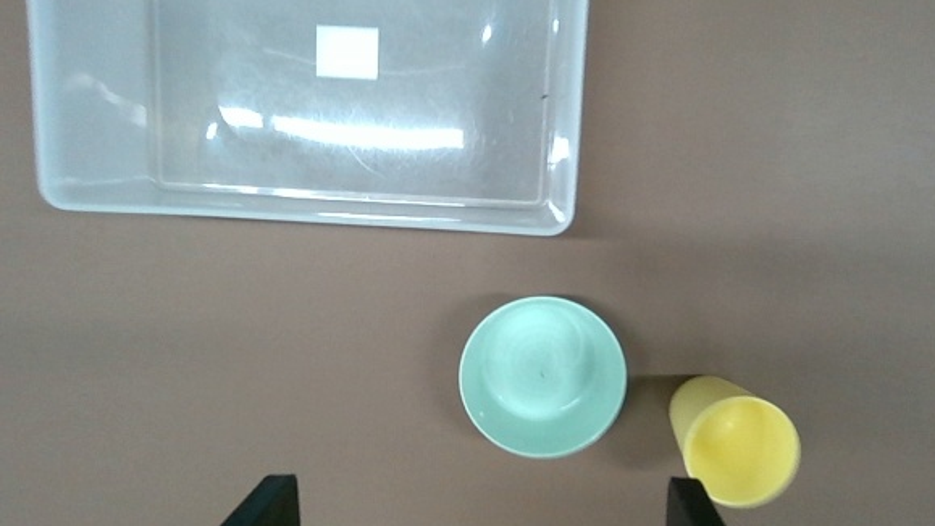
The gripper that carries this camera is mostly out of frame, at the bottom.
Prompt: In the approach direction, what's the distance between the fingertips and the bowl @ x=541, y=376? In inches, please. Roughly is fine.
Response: 13

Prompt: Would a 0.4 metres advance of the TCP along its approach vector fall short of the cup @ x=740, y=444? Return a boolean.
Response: false

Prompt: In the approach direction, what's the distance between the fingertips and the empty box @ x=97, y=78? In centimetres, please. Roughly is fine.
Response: 26

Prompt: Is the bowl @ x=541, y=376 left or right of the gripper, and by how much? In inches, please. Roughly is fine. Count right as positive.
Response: 1

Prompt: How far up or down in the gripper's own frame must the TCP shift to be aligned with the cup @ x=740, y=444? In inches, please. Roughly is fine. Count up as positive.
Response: -3

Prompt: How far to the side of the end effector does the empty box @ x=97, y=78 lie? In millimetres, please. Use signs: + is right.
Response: -269

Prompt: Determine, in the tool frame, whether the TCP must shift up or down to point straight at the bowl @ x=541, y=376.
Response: down

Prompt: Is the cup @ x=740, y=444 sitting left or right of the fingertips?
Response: right

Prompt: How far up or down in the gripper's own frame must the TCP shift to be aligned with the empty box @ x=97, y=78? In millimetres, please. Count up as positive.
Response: 172

